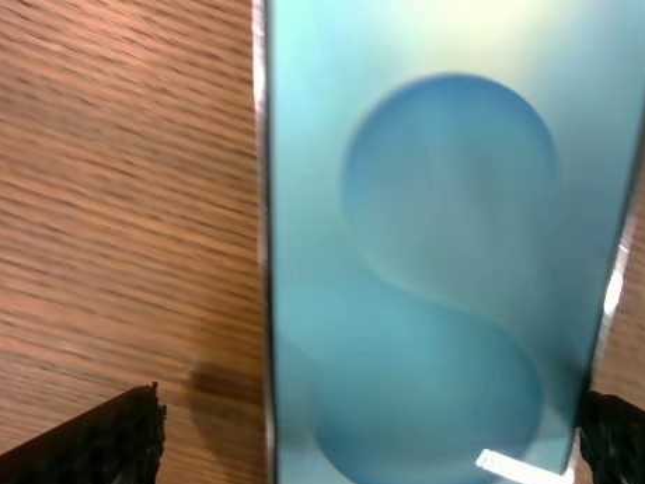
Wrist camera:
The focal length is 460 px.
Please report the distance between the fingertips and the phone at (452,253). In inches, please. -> about 1.5 in
